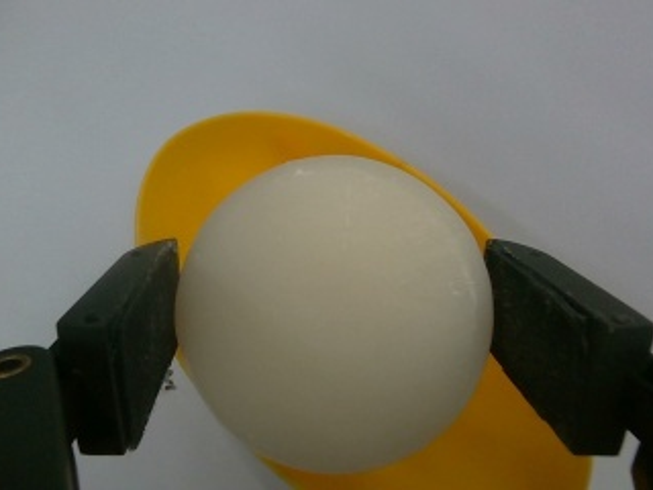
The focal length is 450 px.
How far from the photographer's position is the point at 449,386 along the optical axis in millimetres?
82

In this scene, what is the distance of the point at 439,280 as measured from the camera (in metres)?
0.081

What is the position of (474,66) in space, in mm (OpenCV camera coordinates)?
(60, -73, 186)

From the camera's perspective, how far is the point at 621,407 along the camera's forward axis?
0.225ft

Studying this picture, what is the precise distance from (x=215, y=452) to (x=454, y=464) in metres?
0.083

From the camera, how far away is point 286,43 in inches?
7.79

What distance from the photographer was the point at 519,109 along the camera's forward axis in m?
0.178

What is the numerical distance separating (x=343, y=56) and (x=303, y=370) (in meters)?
0.156

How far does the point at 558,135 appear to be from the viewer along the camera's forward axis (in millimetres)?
174

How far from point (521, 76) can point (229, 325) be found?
0.162 meters

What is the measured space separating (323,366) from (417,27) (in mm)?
169

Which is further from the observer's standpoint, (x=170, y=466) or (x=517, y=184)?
(x=517, y=184)

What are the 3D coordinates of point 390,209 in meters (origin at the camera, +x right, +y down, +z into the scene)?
(0.012, -0.007, 0.083)

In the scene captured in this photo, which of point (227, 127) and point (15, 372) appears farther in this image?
point (227, 127)

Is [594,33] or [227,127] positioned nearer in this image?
[227,127]

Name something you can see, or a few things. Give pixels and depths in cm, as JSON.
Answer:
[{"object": "white ball", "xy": [333, 311], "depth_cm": 7.8}]

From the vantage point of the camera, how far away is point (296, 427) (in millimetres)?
79

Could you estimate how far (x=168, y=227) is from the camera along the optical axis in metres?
0.122
